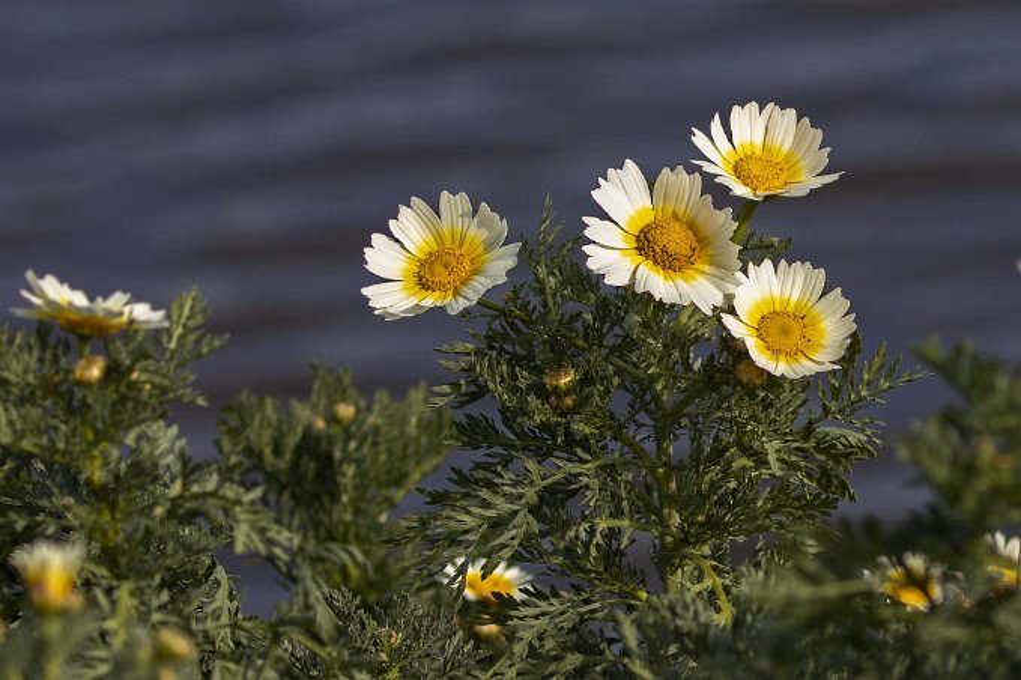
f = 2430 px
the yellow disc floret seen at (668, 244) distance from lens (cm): 75.0
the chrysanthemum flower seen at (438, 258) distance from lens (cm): 77.6
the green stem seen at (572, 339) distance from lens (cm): 77.1
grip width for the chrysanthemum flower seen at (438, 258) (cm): 5.0
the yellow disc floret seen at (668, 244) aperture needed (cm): 1.9
